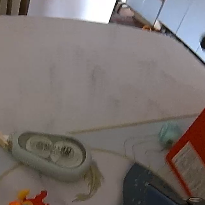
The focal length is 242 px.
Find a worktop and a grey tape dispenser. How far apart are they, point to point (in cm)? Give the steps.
Worktop: at (6, 67), depth ≈ 33.2 cm
Grey tape dispenser: at (51, 154), depth ≈ 23.9 cm
Difference across the image ≈ 13.4 cm
Depth difference = 33.2 - 23.9 = 9.3 cm
Straight-line distance = sqrt(difference across the image^2 + depth difference^2) = sqrt(13.4^2 + 9.3^2) = 16.3 cm
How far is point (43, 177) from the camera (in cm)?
23.5
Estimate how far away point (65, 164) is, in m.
0.235
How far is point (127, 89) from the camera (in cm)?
36.5
